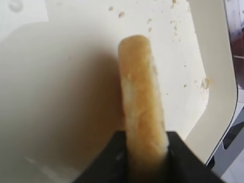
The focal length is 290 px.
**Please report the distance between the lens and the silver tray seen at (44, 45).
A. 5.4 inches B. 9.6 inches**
A

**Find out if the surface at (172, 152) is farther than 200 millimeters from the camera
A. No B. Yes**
A

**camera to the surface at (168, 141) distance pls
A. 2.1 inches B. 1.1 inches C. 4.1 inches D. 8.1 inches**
C

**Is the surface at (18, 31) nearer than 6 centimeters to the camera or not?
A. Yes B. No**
B

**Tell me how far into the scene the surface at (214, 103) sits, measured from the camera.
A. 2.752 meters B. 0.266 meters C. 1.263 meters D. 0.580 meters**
B

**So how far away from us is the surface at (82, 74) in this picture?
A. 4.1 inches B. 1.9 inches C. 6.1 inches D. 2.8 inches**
C

